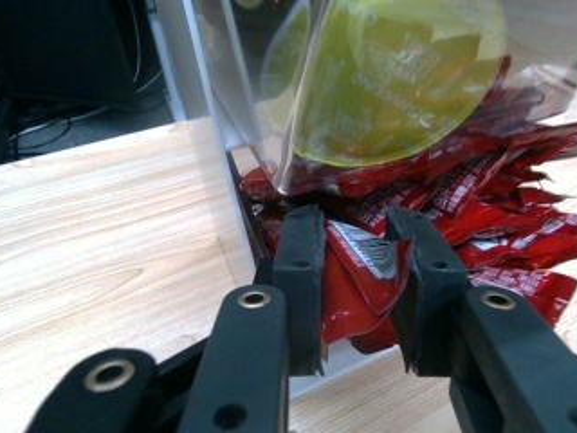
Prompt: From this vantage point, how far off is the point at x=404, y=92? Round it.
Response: 3 inches

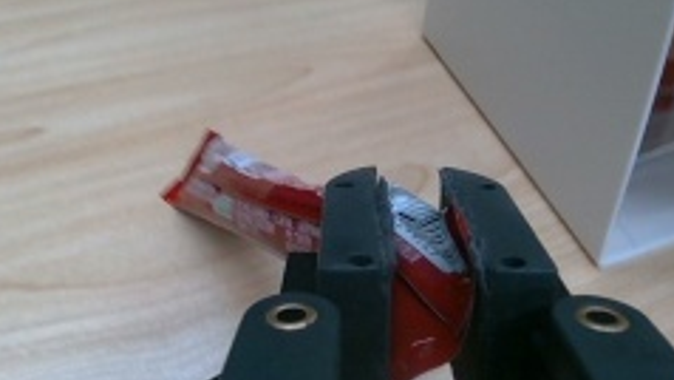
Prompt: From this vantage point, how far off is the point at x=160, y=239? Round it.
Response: 7 inches

